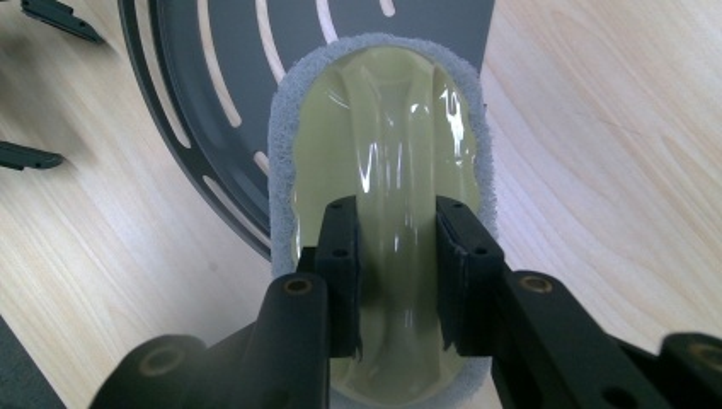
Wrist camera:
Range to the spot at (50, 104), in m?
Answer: 0.258 metres
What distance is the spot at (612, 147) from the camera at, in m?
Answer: 0.225 metres
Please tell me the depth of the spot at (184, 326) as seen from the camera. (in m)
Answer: 0.252 metres
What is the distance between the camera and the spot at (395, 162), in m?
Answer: 0.093 metres
